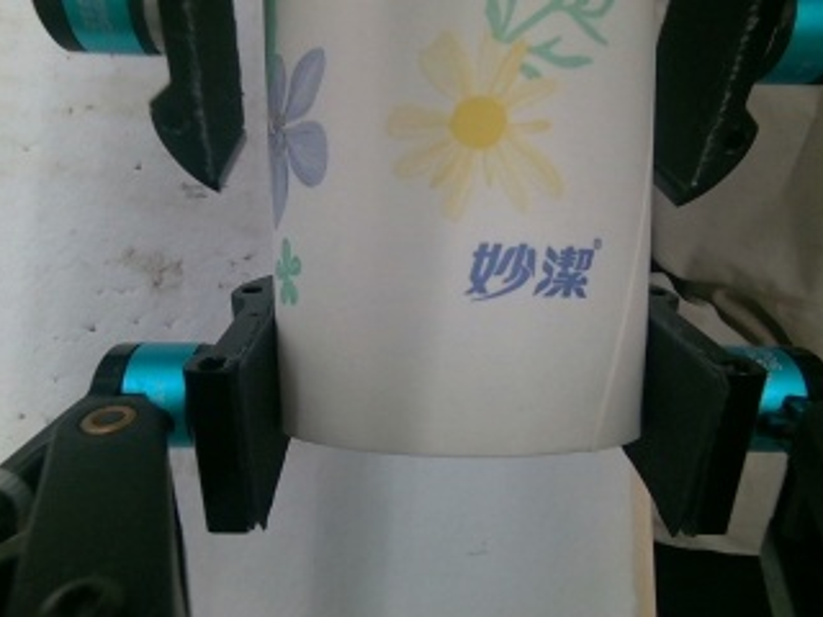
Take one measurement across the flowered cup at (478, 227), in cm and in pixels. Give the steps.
Actual size ≈ 4.4 cm
Edge pixels: (276, 227), (646, 227)
Apparent size = 646 - 276 = 370 px
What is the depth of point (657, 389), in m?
0.074
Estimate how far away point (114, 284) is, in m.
0.193
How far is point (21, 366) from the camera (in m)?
0.186
